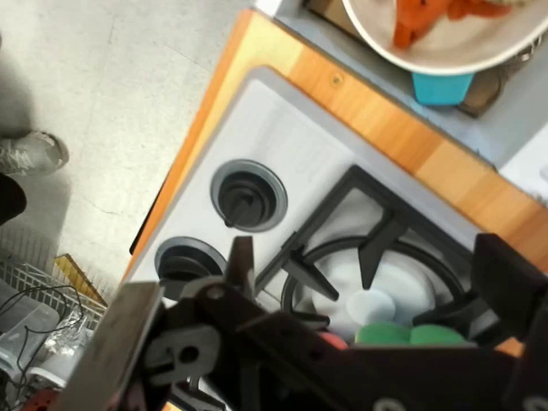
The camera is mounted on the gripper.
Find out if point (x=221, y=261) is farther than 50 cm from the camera No
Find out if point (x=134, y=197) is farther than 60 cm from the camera Yes
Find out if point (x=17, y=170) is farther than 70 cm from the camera Yes
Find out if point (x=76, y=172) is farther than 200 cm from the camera No
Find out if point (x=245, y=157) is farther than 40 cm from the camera No
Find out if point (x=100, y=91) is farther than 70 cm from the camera Yes
